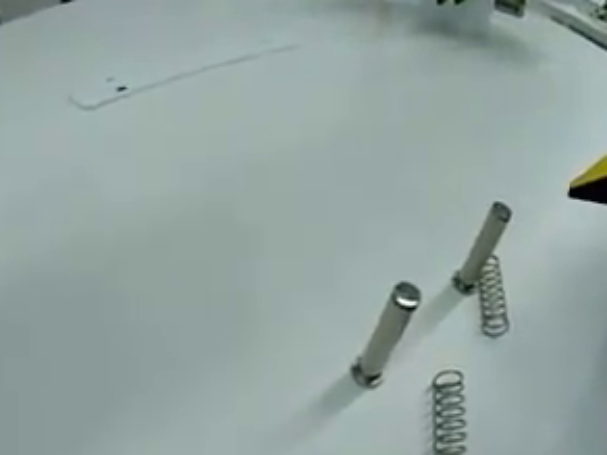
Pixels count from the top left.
Question: Work out how far the point at [377, 92] is from the camera's viewpoint.
[1] 0.291 m [2] 0.452 m
Answer: 2

Question: Work out how far the point at [19, 308] is from the camera's viewpoint.
[1] 0.347 m [2] 0.198 m
Answer: 2

Question: Work out how far the point at [244, 173] is from the camera's viewpoint.
[1] 1.219 m [2] 0.771 m [3] 0.308 m [4] 0.487 m
Answer: 3

Question: Work out how far the point at [69, 125] is from the camera's viewpoint.
[1] 0.350 m [2] 0.529 m [3] 0.798 m [4] 0.232 m
Answer: 1

Question: Work out how far the point at [271, 55] is from the camera's viewpoint.
[1] 0.997 m [2] 0.511 m [3] 1.945 m
Answer: 2

Question: Work out how far the point at [410, 84] is from the camera's viewpoint.
[1] 0.299 m [2] 0.183 m [3] 0.488 m [4] 0.112 m
Answer: 3

